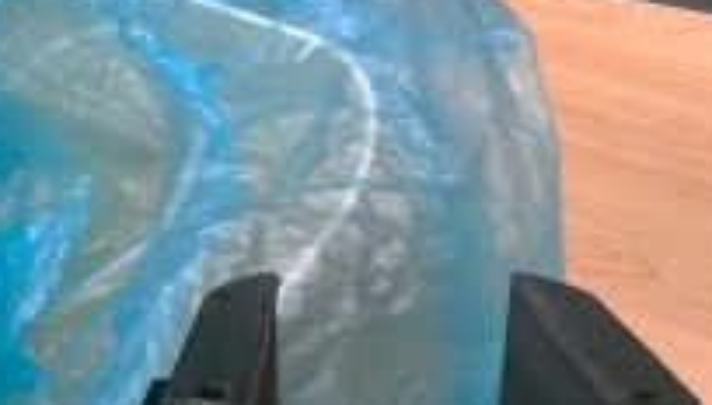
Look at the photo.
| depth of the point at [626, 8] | 545 millimetres |
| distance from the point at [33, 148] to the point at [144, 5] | 75 millimetres |
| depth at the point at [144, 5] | 205 millimetres |
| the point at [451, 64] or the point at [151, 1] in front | the point at [451, 64] |
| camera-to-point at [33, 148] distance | 249 millimetres |
